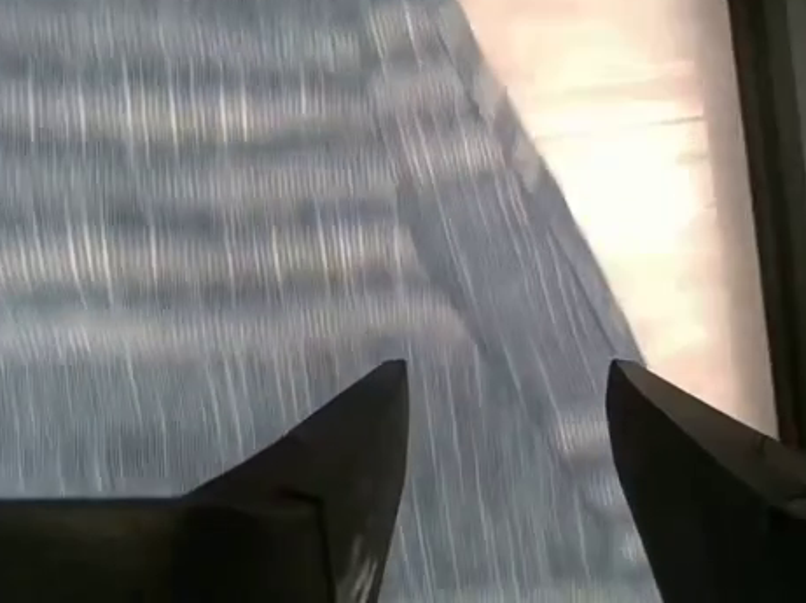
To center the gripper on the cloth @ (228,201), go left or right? Left.
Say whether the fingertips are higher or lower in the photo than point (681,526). Higher.
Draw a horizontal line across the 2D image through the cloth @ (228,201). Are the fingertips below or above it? Below.
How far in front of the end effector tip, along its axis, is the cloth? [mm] Approximately 36 millimeters.
